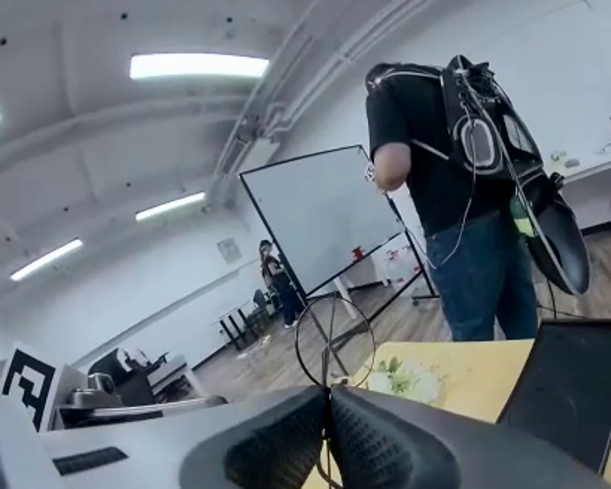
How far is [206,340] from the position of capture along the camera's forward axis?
4725 millimetres

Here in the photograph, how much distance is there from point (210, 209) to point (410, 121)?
5.758 metres

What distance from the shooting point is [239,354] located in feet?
13.609

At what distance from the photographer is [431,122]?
677mm

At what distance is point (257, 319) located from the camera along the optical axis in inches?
199.32

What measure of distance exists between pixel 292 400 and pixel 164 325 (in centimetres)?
554.9

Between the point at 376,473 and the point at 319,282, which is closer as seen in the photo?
the point at 376,473

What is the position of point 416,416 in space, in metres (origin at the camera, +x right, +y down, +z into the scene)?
(0.039, 0.061, 0.061)

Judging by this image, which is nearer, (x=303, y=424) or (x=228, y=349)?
(x=303, y=424)

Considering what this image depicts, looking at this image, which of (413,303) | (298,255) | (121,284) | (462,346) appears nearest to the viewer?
(462,346)

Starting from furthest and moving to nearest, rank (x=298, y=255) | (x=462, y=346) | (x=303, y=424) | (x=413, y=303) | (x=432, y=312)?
1. (x=413, y=303)
2. (x=432, y=312)
3. (x=298, y=255)
4. (x=462, y=346)
5. (x=303, y=424)

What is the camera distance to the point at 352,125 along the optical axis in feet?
10.539

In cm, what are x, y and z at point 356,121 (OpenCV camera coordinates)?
(72.1, -182.6, 314.6)

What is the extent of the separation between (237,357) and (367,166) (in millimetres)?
3964

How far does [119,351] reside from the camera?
3.562 meters

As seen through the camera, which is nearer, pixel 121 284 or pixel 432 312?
pixel 432 312

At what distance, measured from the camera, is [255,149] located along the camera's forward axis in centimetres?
389.8

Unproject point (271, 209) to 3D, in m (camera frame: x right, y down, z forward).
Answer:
(-0.228, -0.240, 1.556)

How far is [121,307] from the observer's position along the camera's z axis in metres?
4.060

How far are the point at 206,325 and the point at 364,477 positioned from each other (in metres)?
5.576

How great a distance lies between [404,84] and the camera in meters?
0.681

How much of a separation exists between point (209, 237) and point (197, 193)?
1.567m

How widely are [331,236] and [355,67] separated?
9.059ft
